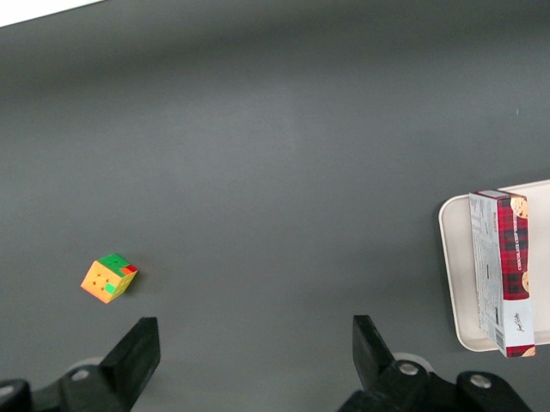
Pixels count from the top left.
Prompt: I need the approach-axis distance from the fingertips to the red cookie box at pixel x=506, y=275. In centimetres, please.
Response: About 27.5 centimetres along the axis.

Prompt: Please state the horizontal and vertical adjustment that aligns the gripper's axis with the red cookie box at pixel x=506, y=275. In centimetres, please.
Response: The gripper should go 32.5 centimetres right and 8.2 centimetres down.

